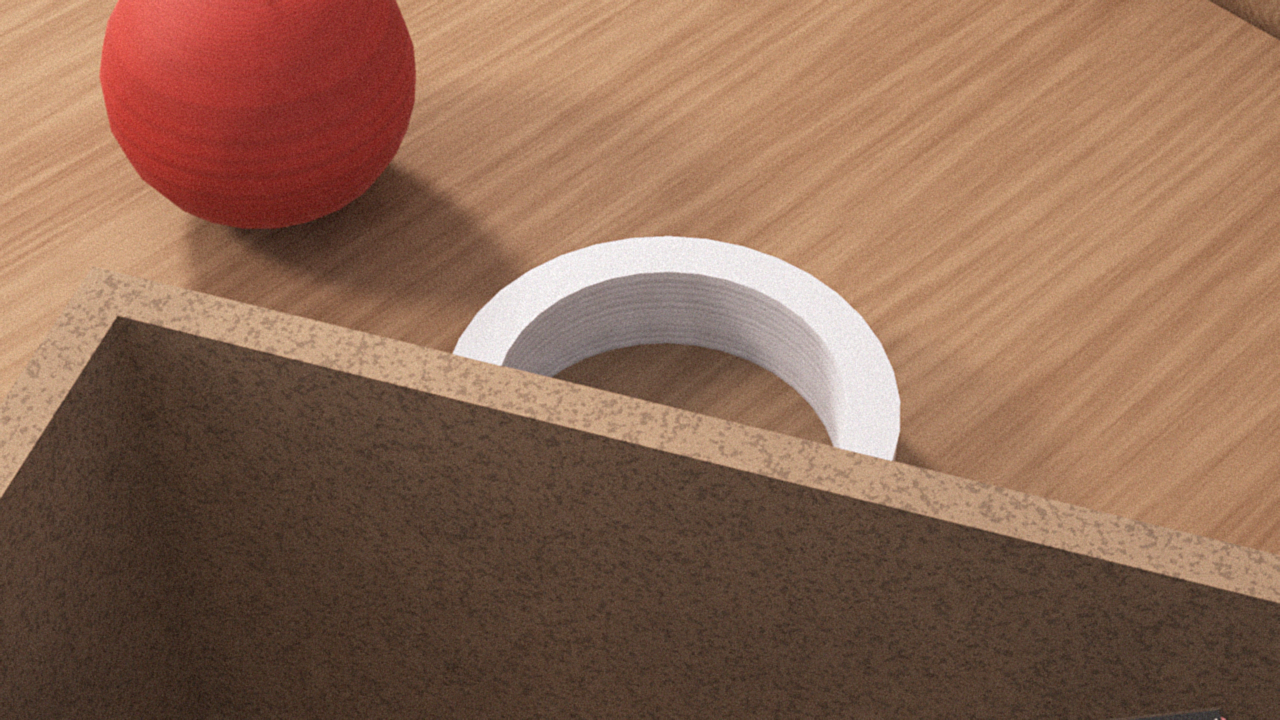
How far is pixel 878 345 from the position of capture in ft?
1.609

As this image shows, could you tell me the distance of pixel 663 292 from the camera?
510mm

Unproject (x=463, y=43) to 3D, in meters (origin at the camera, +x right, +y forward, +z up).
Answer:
(-0.047, 0.593, 0.084)

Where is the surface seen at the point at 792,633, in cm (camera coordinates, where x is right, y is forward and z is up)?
(2.5, 36.9, -4.5)

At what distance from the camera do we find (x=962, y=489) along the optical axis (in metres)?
0.341

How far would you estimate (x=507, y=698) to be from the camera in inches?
16.18

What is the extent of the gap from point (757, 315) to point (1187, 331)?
10.5 cm

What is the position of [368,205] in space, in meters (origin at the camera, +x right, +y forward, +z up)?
(-0.067, 0.552, 0.038)

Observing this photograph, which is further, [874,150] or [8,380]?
[874,150]

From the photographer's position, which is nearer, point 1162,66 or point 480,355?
point 480,355

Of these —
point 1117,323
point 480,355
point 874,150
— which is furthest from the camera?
point 874,150

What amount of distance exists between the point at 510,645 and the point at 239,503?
5.4 cm

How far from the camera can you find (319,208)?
0.523m

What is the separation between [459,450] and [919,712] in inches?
3.51

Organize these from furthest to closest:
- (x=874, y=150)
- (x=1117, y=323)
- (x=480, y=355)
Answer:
(x=874, y=150)
(x=1117, y=323)
(x=480, y=355)

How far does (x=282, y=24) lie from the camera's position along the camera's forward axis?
499mm

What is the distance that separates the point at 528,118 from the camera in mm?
574

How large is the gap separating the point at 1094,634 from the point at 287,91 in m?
0.236

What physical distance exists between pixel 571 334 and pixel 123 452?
5.98 inches

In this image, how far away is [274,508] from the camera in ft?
1.276

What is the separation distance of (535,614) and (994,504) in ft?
0.296

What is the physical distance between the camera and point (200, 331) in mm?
360
